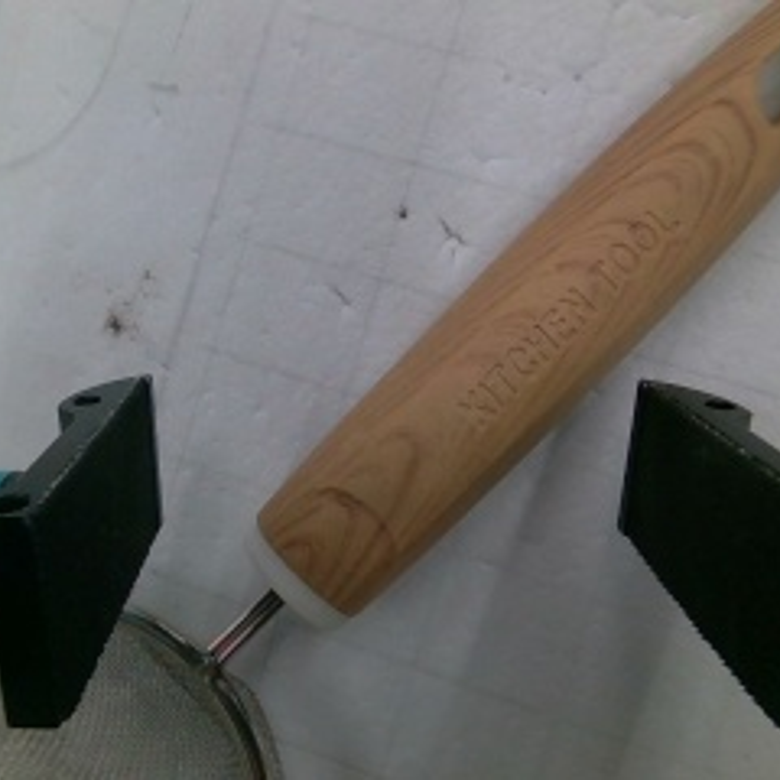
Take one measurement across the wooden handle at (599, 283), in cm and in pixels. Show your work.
Actual span: about 2.2 cm
Edge pixels: (536, 220), (646, 331)
Apparent span = sqrt((646 - 536)^2 + (331 - 220)^2) = 156 px
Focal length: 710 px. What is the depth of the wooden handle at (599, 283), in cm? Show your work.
Depth = focal length * actual span / apparent span = 710 * 2.2 / 156 = 10.0 cm
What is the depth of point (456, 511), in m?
0.099
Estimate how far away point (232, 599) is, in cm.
11.7
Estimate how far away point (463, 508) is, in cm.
10.0
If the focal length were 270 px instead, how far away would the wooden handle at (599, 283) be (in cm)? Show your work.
Depth = focal length * actual span / apparent span = 270 * 2.2 / 156 = 3.8 cm
